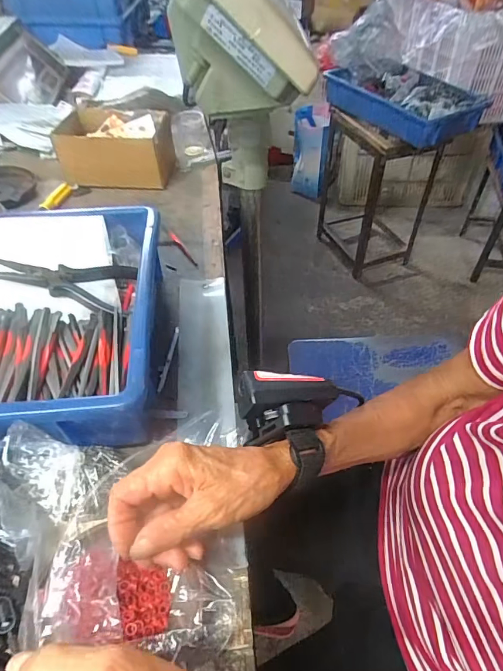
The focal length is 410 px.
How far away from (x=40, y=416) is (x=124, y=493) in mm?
92

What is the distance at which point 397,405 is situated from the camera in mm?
331

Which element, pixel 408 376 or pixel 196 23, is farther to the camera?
pixel 408 376

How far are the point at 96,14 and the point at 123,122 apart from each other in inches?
23.57

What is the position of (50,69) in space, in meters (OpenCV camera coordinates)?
(-0.419, -0.547, 1.010)

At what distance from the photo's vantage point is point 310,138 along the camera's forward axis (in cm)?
181.7

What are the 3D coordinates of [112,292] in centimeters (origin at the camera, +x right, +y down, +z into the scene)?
(-14.9, -4.1, 47.5)

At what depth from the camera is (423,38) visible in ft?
4.807

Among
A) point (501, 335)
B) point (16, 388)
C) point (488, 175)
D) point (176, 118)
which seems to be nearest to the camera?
point (501, 335)

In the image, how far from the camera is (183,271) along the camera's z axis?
20.82 inches

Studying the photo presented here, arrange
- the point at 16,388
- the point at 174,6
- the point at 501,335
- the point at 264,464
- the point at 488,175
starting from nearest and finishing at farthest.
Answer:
1. the point at 264,464
2. the point at 501,335
3. the point at 16,388
4. the point at 174,6
5. the point at 488,175

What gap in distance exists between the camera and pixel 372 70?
54.84 inches

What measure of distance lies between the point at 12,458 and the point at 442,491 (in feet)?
1.030

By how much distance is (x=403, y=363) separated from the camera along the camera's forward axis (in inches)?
42.62

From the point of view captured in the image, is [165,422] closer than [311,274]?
Yes

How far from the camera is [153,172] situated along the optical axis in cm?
65.5

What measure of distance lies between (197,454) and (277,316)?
1.181 m

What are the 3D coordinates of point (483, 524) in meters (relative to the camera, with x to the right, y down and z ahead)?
(0.153, 0.125, 0.245)

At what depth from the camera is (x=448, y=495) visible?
0.269 m

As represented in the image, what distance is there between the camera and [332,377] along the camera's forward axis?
107.3 centimetres

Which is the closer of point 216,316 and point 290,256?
point 216,316

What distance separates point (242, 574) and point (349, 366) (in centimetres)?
85.9

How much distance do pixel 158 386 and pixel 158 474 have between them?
6.45 inches
